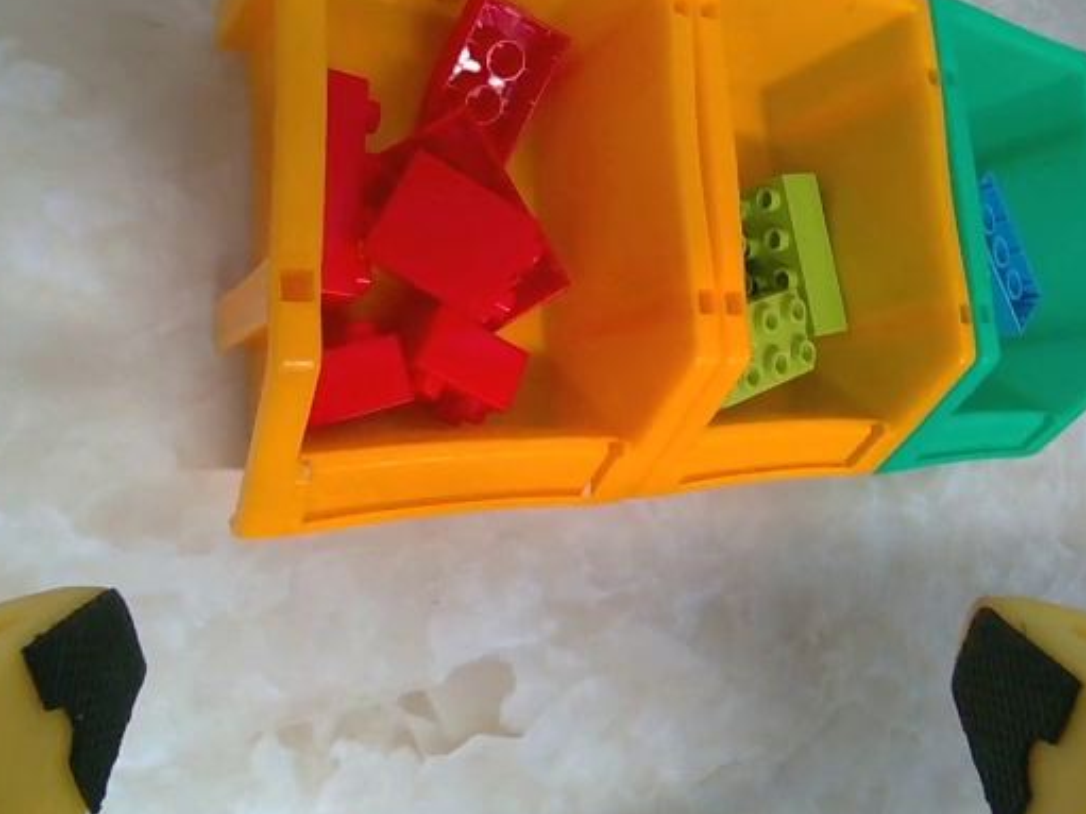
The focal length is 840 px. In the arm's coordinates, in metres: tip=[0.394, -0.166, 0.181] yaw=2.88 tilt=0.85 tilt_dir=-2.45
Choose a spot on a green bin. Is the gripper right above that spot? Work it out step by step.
Green bin: pixel (1061, 239)
Going straight down, the gripper lands at: (212, 552)
Error right in the image ≈ 0.338 m
Error up in the image ≈ 0.132 m
Image right, in the arm's axes = (cos(yaw), sin(yaw)) = (cos(2.88), sin(2.88)) = (-0.966, 0.259)
Image up, in the arm's axes = (-sin(yaw), cos(yaw)) = (-0.259, -0.966)
Move = error right × image right + error up × image up = 0.338 × (-0.966, 0.259) + 0.132 × (-0.259, -0.966) = (-0.361, -0.040) m
New position = tip + move = (0.394, -0.166) + (-0.361, -0.040) = (0.033, -0.206) m
Length of the move = √((-0.361)² + (-0.040)²) = 0.363 m
Lined up (within 0.02 m)? 0.363 ≥ 0.02, so no
